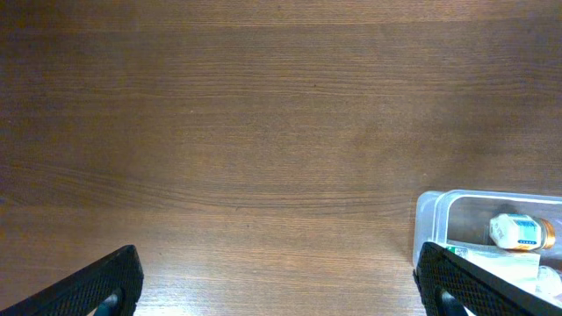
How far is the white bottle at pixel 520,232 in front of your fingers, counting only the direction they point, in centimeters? 20 centimeters.
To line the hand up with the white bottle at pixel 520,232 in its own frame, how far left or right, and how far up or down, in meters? Right: 0.29 meters / down: 0.16 meters.
